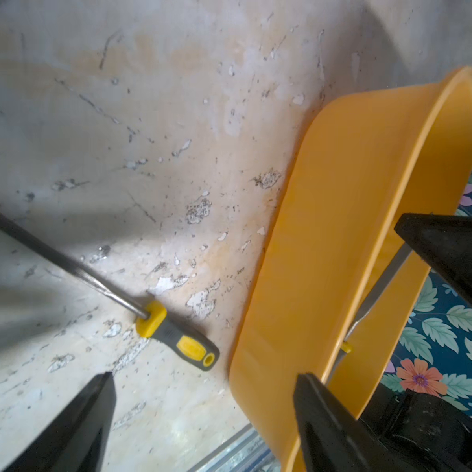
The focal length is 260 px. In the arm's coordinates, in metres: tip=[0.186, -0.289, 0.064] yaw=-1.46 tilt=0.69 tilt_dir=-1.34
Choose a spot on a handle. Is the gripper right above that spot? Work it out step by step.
Handle: pixel (183, 338)
Spot straight below the gripper: (153, 324)
Gap right in the image ≈ 0.014 m
Gap up in the image ≈ -0.016 m
Image right, in the arm's axes = (cos(yaw), sin(yaw)) = (cos(-1.46), sin(-1.46)) = (0.111, -0.994)
Image up, in the arm's axes = (-sin(yaw), cos(yaw)) = (0.994, 0.111)
Move = gap right × image right + gap up × image up = 0.014 × (0.111, -0.994) + (-0.016) × (0.994, 0.111) = (-0.014, -0.016) m
Goal = tip + move = (0.186, -0.289) + (-0.014, -0.016) = (0.172, -0.305) m
Length of the move = √((-0.014)² + (-0.016)²) = 0.021 m
Lined up (within 0.02 m)? 0.021 ≥ 0.02, so no
